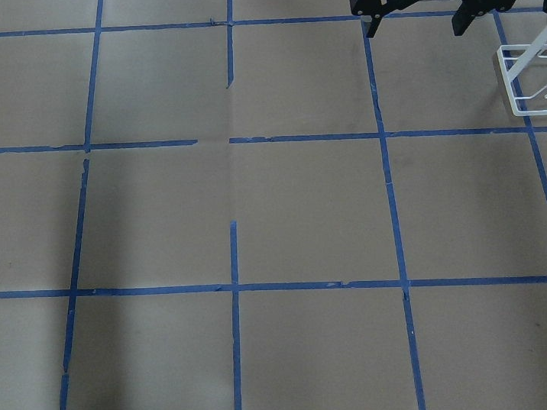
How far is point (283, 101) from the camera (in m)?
0.907
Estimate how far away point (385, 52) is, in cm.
94.0
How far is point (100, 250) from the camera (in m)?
0.818
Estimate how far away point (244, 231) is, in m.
0.816
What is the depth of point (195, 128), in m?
0.898
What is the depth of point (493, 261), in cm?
77.9
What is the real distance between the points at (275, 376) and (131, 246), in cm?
28.2
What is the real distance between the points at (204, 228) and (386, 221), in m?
0.278
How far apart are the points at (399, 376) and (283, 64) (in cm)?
52.5
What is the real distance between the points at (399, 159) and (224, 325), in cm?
37.8
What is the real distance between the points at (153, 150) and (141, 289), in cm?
22.7
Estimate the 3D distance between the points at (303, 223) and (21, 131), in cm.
49.7
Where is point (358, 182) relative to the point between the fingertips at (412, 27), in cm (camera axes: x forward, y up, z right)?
28.3, -17.9, 1.8
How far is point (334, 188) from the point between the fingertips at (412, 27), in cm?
33.9
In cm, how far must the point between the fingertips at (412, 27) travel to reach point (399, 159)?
34.4
